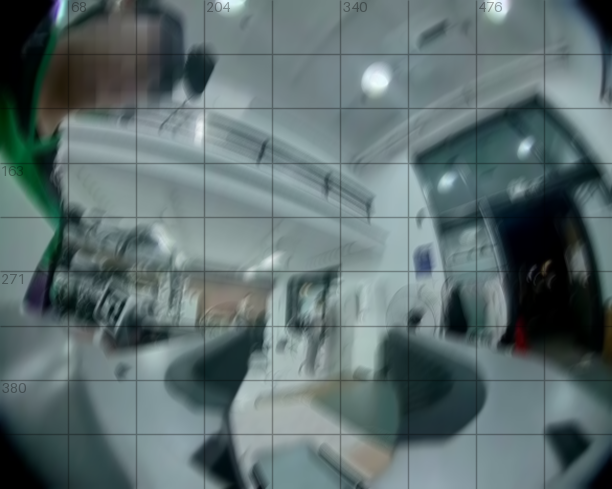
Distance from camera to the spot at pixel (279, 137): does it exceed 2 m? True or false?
True

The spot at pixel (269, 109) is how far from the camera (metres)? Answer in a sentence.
I'd say 2.95 m.

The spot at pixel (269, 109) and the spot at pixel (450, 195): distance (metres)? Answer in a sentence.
I'd say 4.34 m.

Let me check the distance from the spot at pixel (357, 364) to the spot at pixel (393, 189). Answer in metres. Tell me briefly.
Roughly 3.88 m in a straight line.

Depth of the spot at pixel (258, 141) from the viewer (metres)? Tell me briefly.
Maybe 2.54 m.

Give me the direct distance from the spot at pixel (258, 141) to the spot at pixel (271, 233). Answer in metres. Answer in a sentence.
I get 1.80 m.

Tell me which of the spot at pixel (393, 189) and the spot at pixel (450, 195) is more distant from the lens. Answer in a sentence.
The spot at pixel (393, 189) is more distant.

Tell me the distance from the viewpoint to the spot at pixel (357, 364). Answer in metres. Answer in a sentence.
The depth is 2.47 m.

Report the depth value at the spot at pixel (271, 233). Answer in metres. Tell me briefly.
Approximately 3.34 m.

